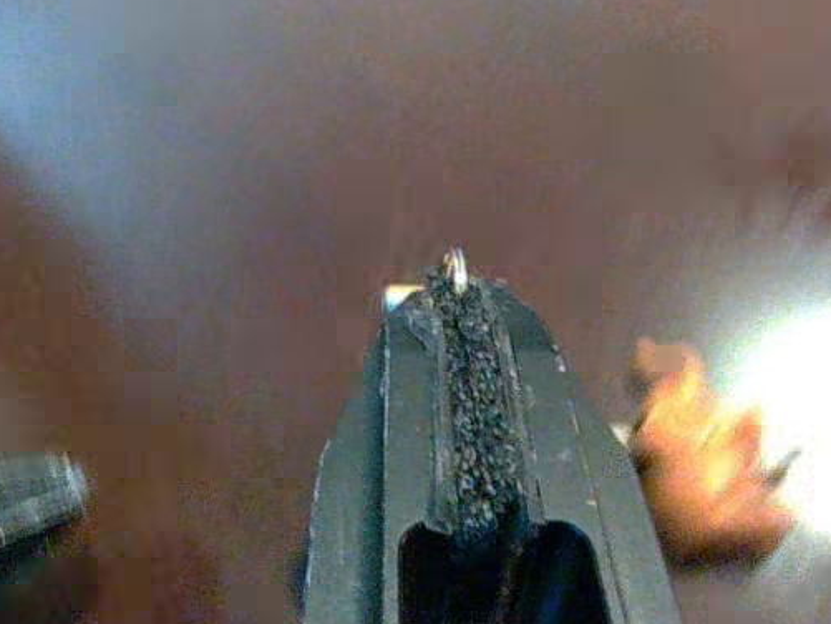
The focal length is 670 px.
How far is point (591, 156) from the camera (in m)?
0.18
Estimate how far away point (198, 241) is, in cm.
21.0
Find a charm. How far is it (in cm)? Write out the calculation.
Position in the image: (704, 452)
Opposite edges: (669, 345), (739, 563)
Span in the image = sqrt((739 - 669)^2 + (563 - 345)^2) = 229 px
True span: about 4.1 cm
Depth = focal length * true span / span in the image = 670 * 4.1 / 229 = 12.0 cm
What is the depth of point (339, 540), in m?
0.06
